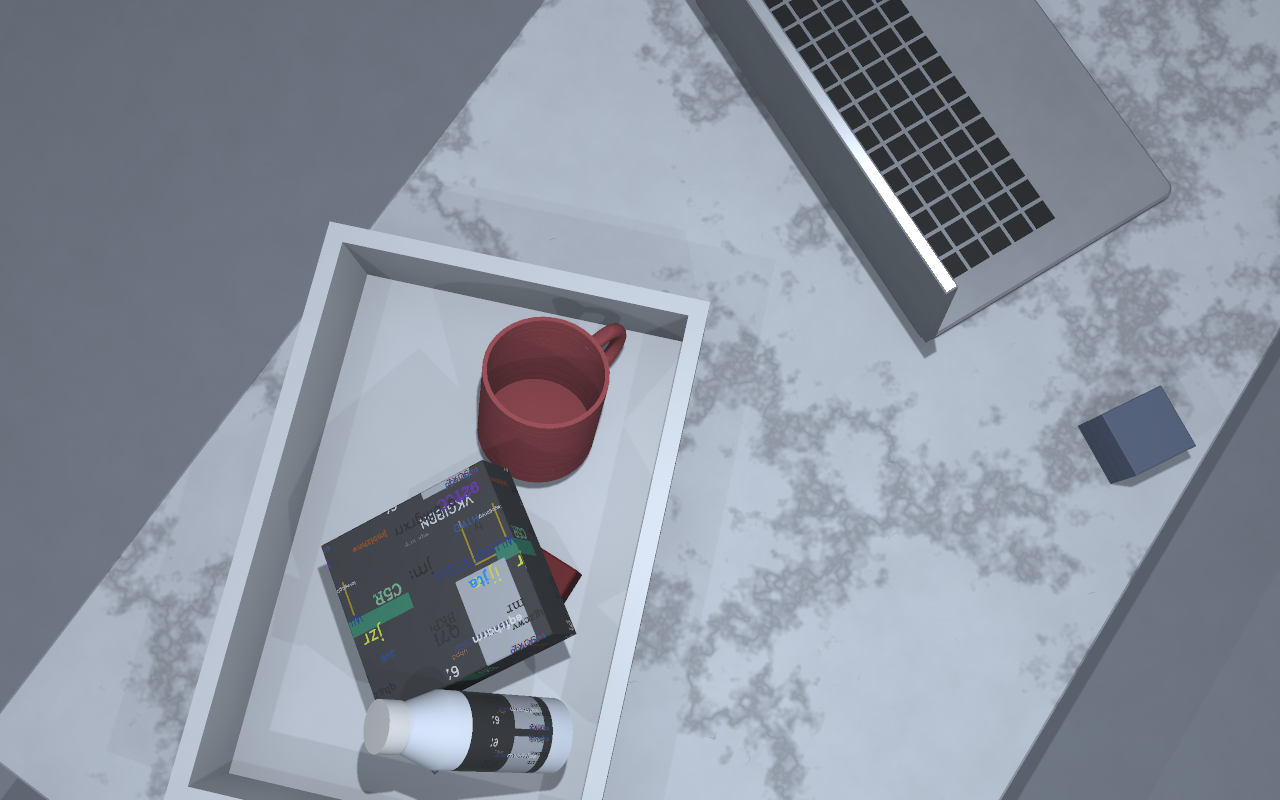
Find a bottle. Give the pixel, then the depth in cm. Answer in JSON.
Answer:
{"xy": [472, 731], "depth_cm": 66.8}

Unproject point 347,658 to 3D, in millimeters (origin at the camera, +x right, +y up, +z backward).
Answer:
(-199, -176, -801)

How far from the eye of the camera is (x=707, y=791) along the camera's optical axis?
786mm

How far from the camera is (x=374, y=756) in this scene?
0.79 metres

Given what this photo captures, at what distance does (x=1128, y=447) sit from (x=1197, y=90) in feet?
0.97

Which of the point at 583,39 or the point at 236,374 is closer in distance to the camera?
the point at 583,39

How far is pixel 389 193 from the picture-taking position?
1742mm

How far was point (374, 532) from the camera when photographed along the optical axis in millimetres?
722

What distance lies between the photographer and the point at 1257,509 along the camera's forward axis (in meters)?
1.65

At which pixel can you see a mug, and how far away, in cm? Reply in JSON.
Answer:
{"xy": [544, 391], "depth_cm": 82.8}

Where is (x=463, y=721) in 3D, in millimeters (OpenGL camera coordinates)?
(-100, -182, -666)

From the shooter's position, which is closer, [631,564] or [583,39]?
[631,564]

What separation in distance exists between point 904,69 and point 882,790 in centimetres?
51.5

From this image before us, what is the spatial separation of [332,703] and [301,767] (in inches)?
1.79

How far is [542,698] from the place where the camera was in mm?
722

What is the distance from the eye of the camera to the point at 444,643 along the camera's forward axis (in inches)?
27.35

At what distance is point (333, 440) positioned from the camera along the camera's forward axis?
2.725 feet

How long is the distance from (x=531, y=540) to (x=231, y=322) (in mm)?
1131

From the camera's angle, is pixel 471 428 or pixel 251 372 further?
pixel 251 372
